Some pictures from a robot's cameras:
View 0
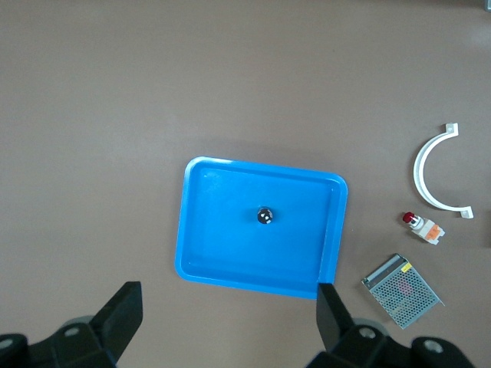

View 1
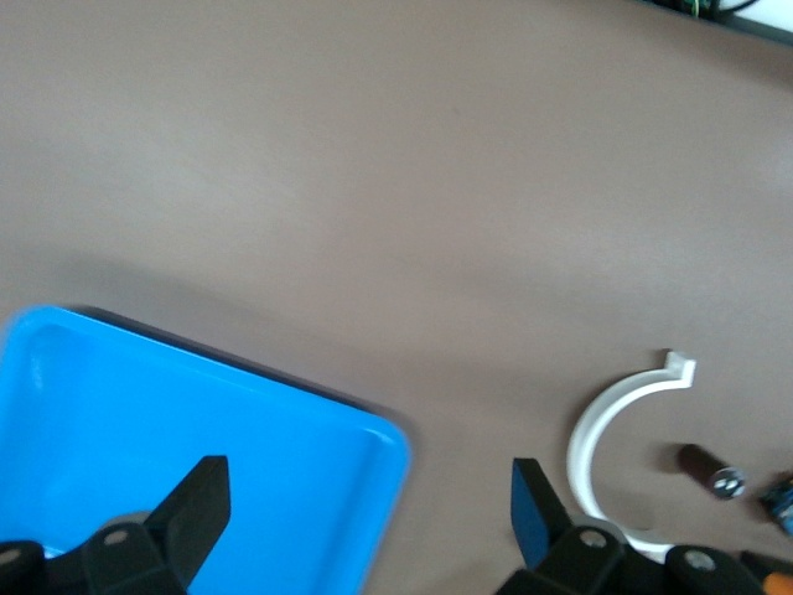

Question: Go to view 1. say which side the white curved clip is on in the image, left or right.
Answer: Right

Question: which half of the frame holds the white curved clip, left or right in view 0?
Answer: Right

